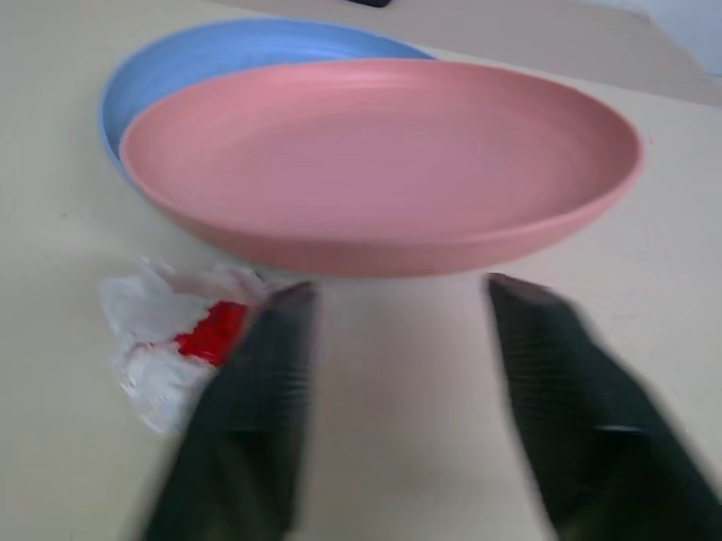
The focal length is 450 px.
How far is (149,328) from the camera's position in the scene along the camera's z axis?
137mm

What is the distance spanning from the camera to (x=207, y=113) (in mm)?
220

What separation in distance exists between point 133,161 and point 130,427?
0.301 feet

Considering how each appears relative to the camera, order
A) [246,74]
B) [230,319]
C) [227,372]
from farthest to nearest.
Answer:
[246,74], [230,319], [227,372]

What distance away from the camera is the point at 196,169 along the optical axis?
194 millimetres

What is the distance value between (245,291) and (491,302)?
0.263 feet

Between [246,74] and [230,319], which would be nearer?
[230,319]

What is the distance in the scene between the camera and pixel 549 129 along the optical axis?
22.8 centimetres

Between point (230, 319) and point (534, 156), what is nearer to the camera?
point (230, 319)

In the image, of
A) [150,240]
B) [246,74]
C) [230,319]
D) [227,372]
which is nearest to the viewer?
[227,372]

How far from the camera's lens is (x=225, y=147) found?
0.216 metres

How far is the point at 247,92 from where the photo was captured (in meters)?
0.238

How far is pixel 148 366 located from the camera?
0.436 ft

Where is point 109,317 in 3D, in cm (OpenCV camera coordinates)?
(-8.0, 1.5, 14.6)

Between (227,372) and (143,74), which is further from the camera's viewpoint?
(143,74)

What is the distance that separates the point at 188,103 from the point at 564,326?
0.202 m

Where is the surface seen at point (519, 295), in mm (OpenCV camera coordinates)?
(32, 5, 86)

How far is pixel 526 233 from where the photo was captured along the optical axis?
12.1 cm

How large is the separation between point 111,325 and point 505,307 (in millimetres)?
136

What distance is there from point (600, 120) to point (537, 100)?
0.039 m

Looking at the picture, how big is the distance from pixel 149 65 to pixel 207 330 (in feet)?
0.557

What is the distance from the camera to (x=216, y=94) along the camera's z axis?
0.226m

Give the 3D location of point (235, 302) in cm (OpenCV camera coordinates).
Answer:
(-3.8, 1.0, 14.2)
